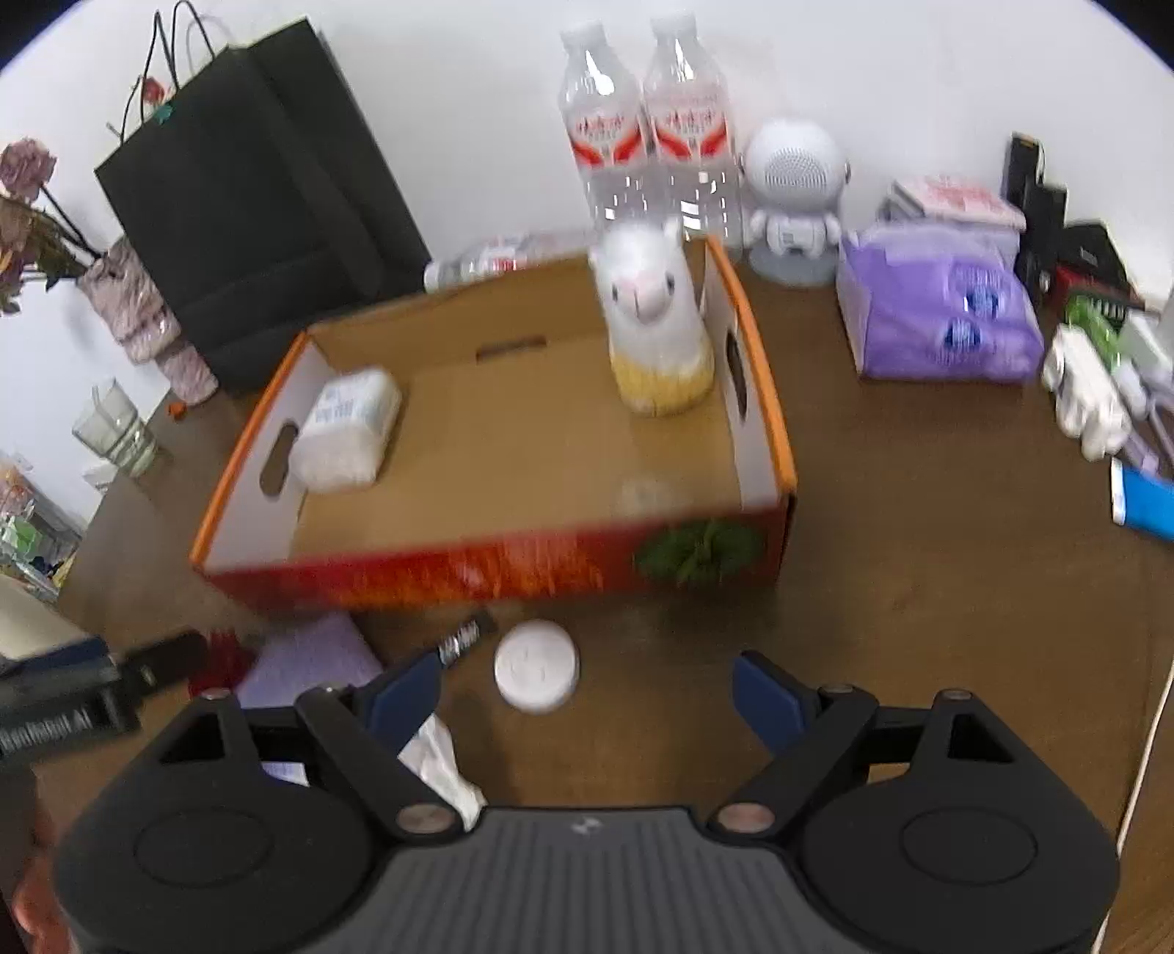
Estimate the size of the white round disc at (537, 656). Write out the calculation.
Real size ≈ 4.5 cm
Edge pixels: (537, 619), (537, 714)
Apparent size = 714 - 619 = 95 px
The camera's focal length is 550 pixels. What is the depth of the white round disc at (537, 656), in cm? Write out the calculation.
Distance from the camera = focal length · real size / apparent size = 550 · 4.5 / 95 = 26.1 cm
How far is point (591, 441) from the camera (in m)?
0.327
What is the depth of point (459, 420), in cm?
36.7
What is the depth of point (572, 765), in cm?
22.7
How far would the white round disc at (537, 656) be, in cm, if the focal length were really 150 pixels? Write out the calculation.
Distance from the camera = focal length · real size / apparent size = 150 · 4.5 / 95 = 7.1 cm
